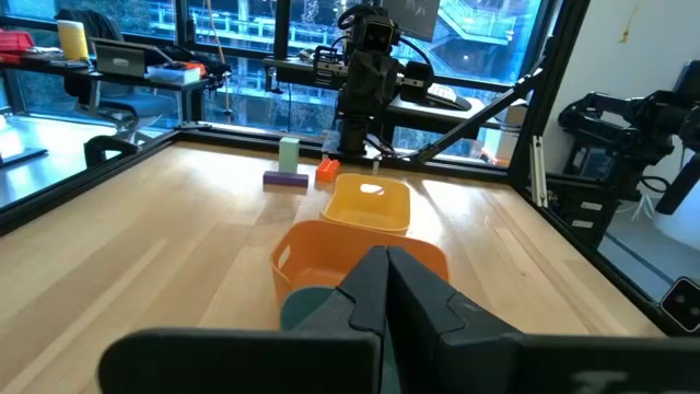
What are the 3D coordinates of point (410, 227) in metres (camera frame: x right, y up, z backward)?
(0.086, -0.040, -0.530)

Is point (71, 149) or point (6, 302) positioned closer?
point (6, 302)

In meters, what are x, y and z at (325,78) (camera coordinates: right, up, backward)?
(-0.090, 0.393, -1.137)

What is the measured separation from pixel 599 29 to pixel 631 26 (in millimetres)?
219

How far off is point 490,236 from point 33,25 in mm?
4396

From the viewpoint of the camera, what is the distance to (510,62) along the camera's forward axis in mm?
3313

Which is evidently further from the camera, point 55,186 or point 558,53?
point 558,53

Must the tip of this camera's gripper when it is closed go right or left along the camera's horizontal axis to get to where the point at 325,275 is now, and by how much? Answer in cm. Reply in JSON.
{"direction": "left", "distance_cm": 4.0}

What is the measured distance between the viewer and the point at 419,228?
1.749ft

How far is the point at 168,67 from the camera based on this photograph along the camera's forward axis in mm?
1929

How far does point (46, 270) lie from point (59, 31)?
7.925ft

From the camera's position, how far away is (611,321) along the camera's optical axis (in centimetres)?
38.7

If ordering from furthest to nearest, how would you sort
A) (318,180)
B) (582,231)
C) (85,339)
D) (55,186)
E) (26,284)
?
(582,231) > (318,180) > (55,186) > (26,284) > (85,339)

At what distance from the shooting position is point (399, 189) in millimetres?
505

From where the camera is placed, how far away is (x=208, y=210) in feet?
1.61

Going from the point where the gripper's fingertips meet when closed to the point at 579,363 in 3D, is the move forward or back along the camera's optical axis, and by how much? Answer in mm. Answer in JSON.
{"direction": "back", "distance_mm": 75}

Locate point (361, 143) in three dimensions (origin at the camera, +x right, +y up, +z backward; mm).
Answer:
(17, 118, -739)

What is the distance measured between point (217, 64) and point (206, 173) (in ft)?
6.88

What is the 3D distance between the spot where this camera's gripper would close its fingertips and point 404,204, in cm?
38.9

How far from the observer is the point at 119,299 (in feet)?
1.06

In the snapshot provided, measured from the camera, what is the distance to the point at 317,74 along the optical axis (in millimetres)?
1135

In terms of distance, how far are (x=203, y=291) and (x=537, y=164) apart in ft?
2.12

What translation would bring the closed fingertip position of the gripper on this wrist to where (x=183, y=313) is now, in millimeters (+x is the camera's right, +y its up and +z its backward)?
(-164, -84, -209)

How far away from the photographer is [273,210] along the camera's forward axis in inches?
20.34

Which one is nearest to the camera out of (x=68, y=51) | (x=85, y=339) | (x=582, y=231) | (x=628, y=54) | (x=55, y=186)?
(x=85, y=339)

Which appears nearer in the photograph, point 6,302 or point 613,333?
point 6,302

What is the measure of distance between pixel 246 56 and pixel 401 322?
3645 millimetres
